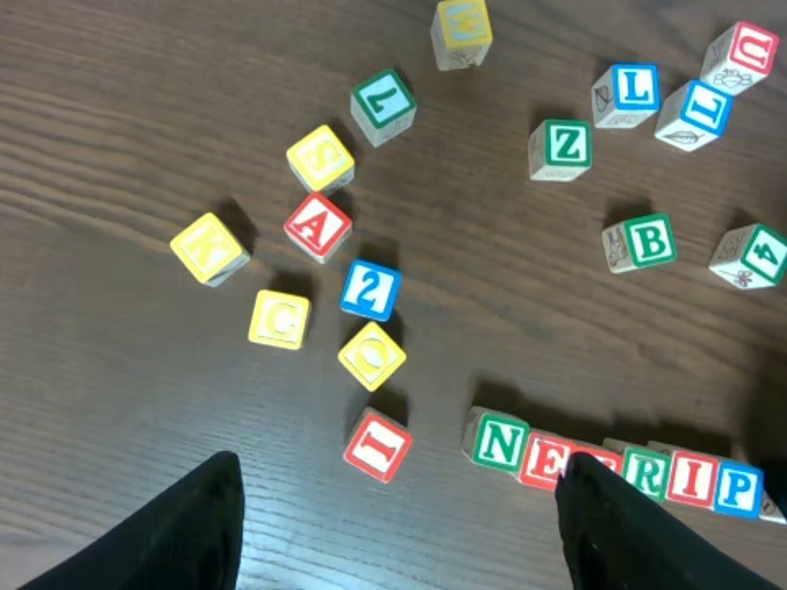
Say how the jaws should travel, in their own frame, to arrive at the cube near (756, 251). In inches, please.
9.0 inches right, 2.0 inches down and 9.6 inches forward.
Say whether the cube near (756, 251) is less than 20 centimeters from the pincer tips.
No.
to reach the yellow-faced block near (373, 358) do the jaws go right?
No.
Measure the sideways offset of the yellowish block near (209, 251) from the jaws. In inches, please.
4.2 inches left.
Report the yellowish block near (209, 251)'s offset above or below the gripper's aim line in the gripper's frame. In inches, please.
1.5 inches down.
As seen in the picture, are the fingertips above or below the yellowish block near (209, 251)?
Below.
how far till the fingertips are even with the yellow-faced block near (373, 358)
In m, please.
Around 0.189 meters.
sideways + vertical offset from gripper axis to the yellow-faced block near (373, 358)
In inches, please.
0.5 inches left and 3.7 inches down.
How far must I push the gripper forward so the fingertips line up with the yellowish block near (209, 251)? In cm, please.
Around 21.1 centimeters.
